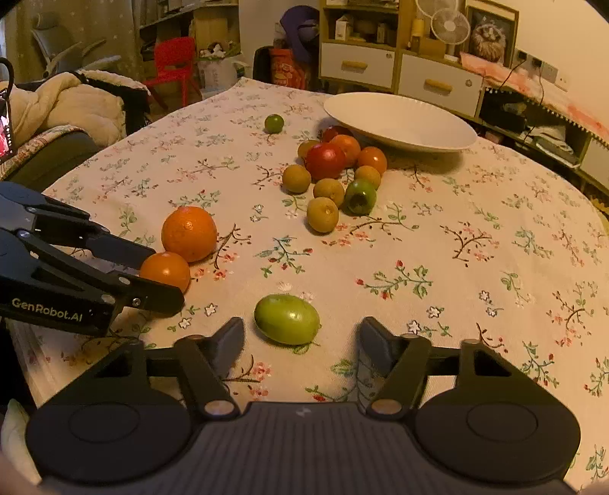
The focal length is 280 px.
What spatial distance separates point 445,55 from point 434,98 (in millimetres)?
223

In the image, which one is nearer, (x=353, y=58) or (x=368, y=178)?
(x=368, y=178)

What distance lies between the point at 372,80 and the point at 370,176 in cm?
113.0

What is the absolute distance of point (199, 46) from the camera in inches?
53.34

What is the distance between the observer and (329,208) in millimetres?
210

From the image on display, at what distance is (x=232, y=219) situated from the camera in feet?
0.78

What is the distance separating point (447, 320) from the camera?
0.16m

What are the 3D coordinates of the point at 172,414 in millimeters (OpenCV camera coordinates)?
(-26, 31, 46)

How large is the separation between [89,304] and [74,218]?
0.343 feet

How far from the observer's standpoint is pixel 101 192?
0.913 ft

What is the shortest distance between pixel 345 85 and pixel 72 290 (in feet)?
4.69

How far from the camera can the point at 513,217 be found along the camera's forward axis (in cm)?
23.3

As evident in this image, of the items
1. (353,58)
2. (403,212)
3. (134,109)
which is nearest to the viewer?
(403,212)

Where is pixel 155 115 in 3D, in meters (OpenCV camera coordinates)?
(-0.937, -0.919, 1.470)

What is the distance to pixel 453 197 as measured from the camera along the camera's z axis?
25.7 cm

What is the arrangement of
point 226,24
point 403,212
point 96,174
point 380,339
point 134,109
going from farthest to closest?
point 226,24 → point 134,109 → point 96,174 → point 403,212 → point 380,339

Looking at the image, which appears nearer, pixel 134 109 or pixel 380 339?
pixel 380 339

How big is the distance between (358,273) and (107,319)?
152 mm

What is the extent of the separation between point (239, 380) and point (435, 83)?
4.168 feet

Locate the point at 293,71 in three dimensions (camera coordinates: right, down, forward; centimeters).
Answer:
(-4.8, -100.6, 127.3)

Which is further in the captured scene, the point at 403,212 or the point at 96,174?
the point at 96,174

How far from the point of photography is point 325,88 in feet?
4.21

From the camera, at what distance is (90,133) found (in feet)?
1.35
